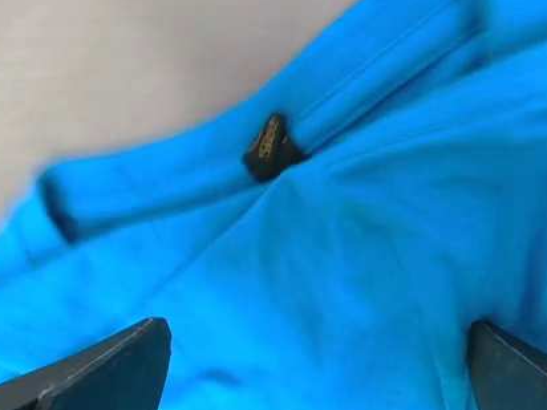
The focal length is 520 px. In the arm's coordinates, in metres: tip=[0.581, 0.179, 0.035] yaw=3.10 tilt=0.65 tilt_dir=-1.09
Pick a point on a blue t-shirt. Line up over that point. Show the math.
Blue t-shirt: at (483, 114)
Spot straight below the gripper: (319, 327)
Offset right in the picture ≈ 0.041 m
Offset up in the picture ≈ 0.061 m
Picture right, in the arm's axes = (cos(yaw), sin(yaw)) = (cos(3.10), sin(3.10)) = (-0.999, 0.042)
Picture up, in the arm's axes = (-sin(yaw), cos(yaw)) = (-0.042, -0.999)
Move = offset right × picture right + offset up × picture up = 0.041 × (-0.999, 0.042) + 0.061 × (-0.042, -0.999) = (-0.044, -0.059) m
Target = tip + move = (0.581, 0.179) + (-0.044, -0.059) = (0.537, 0.120) m
Distance to move = √((-0.044)² + (-0.059)²) = 0.074 m
Lined up already (within 0.02 m)? 0.074 ≥ 0.02, so no
